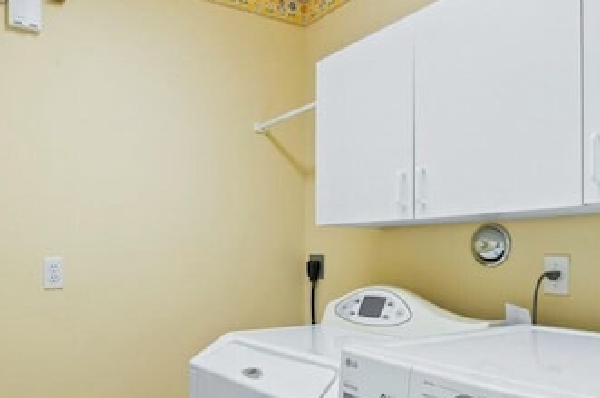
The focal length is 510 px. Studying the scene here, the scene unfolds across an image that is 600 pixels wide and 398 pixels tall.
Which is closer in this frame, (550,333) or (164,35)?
(550,333)

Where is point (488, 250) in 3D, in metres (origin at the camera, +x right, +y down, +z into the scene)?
(0.63, 0.19, 1.82)

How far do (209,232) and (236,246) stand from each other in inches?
6.2

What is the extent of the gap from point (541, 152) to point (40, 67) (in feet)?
5.66

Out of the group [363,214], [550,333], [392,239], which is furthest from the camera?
[392,239]

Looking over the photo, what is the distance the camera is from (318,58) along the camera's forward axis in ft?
8.64

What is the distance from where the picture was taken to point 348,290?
2.35 meters

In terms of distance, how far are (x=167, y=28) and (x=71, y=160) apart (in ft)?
2.42

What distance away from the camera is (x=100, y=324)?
6.40 feet

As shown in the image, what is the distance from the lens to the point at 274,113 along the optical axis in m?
2.61

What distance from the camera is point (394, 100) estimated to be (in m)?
1.72

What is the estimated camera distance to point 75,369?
1.87 m

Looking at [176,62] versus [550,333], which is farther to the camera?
[176,62]

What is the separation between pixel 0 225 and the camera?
5.83 feet

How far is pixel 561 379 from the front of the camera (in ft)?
2.83

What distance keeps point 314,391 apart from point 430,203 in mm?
679

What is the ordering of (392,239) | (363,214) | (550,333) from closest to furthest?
(550,333) → (363,214) → (392,239)

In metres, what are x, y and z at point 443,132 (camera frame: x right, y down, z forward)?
(0.40, -0.18, 1.55)

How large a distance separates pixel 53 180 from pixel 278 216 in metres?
1.07

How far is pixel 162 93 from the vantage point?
2.23 m

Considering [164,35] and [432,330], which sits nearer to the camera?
[432,330]

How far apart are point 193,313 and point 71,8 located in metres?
1.35

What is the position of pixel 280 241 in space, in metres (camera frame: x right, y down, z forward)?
(-0.11, 0.22, 2.54)
